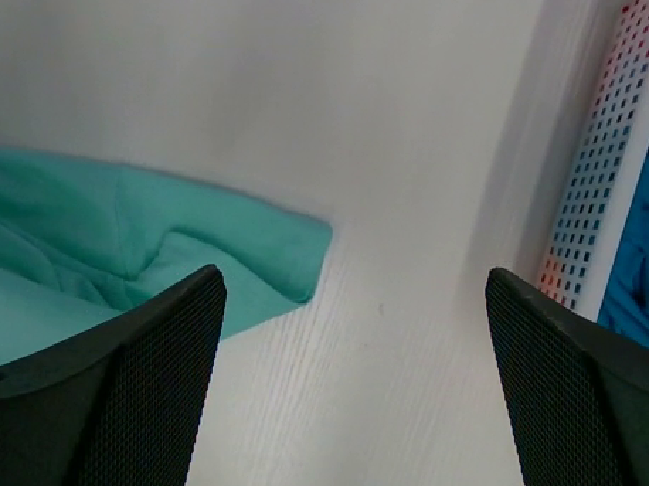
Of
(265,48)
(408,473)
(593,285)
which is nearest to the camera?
(593,285)

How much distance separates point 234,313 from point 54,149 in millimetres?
145

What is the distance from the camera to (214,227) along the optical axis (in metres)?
0.354

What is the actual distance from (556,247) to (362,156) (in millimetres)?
154

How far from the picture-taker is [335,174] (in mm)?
372

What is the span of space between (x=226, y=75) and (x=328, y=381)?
8.49 inches

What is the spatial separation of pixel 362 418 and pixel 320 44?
10.24 inches

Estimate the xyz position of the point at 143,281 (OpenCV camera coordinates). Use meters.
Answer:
(-0.107, 0.022, 0.340)

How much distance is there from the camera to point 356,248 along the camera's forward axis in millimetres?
383

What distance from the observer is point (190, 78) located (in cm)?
34.4

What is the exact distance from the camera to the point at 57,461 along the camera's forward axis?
72 millimetres

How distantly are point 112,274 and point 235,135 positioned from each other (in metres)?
0.113

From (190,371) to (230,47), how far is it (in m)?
0.271

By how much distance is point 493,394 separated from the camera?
16.66 inches

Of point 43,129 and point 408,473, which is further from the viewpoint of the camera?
point 408,473

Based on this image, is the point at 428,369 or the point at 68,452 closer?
the point at 68,452

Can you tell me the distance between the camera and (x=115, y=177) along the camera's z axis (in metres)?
0.334

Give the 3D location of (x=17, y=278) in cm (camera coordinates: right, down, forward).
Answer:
(-15.6, 1.8, 29.4)

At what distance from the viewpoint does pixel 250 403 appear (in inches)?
15.00

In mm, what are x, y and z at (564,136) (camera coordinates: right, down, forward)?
(183, -81, 407)

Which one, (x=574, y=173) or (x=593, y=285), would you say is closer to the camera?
(x=593, y=285)

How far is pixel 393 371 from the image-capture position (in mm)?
402

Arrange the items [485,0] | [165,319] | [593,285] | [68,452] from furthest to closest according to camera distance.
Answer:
[485,0] → [593,285] → [165,319] → [68,452]
